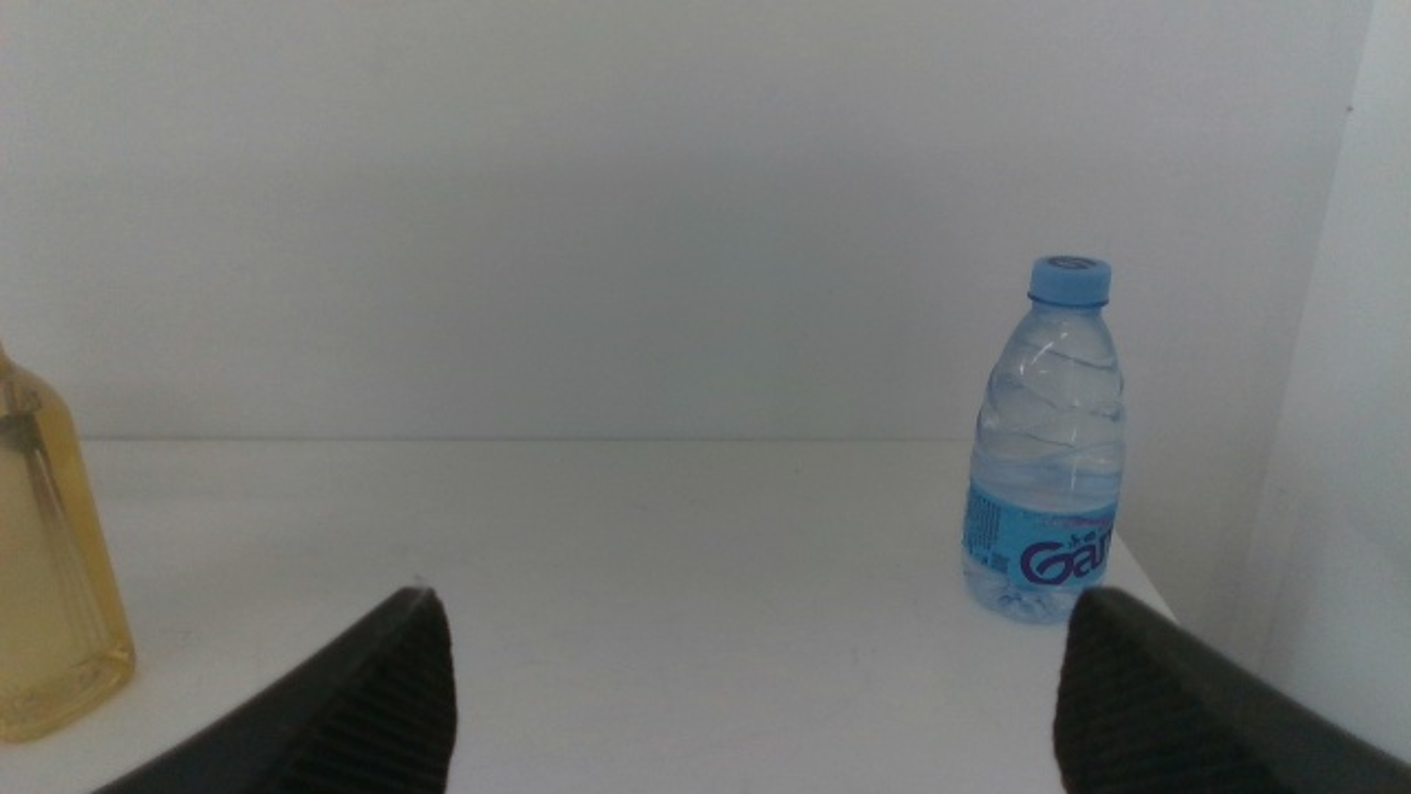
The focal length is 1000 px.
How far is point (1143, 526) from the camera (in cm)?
67.7
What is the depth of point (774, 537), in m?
0.537
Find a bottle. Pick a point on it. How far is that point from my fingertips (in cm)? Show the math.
Where the fingertips would meet: at (761, 660), depth ~ 11.9 cm
Bottle: at (1046, 455), depth ~ 43.7 cm
Forward = object depth - fingertip depth = 43.7 - 11.9 = 31.8 cm
Right of the fingertips ~ 14.2 cm
Down from the fingertips ~ -0.5 cm
Distance = sqrt(forward**2 + right**2 + down**2) = sqrt(31.8**2 + 14.2**2 + (-0.5)**2) = 34.8 cm
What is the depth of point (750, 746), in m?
0.385
